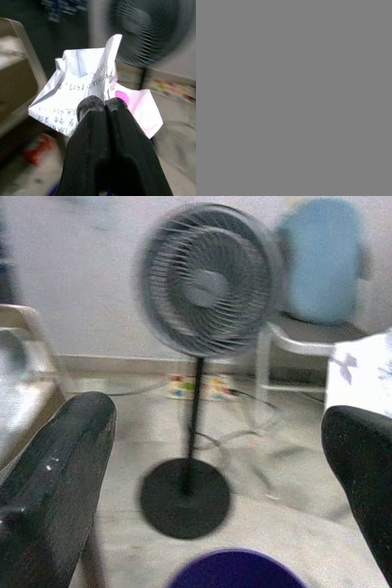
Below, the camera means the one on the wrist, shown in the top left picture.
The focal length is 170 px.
Prompt: Between the paper at 82,87 and the point at 0,123, which is further from where the shot was taken?
[A] the paper at 82,87
[B] the point at 0,123
Response: [B]

Prompt: Estimate how far the point at 23,33 lies from the point at 22,56 in the physical scene.
[A] 15 centimetres
[B] 9 centimetres
[C] 6 centimetres
Response: [C]

Prompt: Quick one: depth of the point at 36,117?
[A] 12 centimetres
[B] 22 centimetres
Response: [A]

Prompt: Estimate the distance from the camera to the point at 153,123.
[A] 22 centimetres
[B] 39 centimetres
[C] 13 centimetres
[D] 7 centimetres
Response: [C]

Prompt: What depth does the camera see the point at 22,56 at?
[A] 9 centimetres
[B] 37 centimetres
[C] 5 centimetres
[D] 19 centimetres
Response: [B]

Prompt: How distant is the paper at 82,87 from the point at 36,117?
[A] 2 centimetres
[B] 4 centimetres
[C] 3 centimetres
[D] 6 centimetres
Response: [B]

